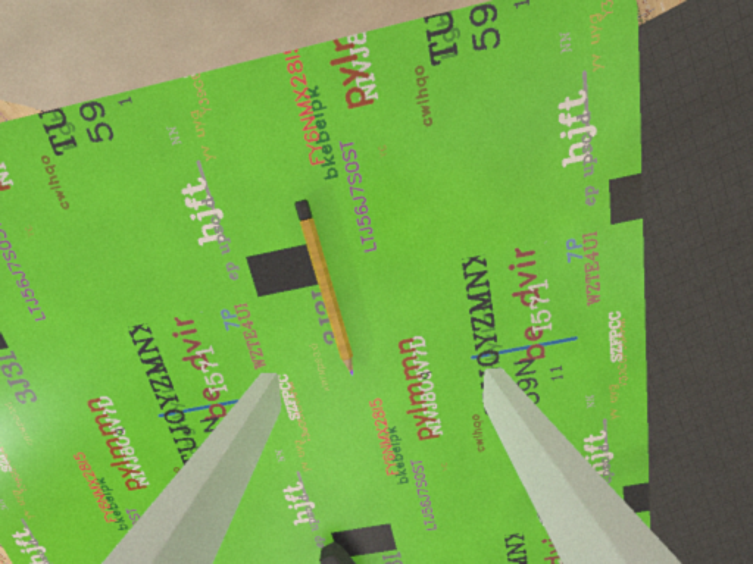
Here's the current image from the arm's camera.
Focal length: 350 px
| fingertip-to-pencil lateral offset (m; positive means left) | 0.030 |
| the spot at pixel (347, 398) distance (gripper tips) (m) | 0.091 |
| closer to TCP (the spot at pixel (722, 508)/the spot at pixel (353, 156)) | spot at pixel (353, 156) |
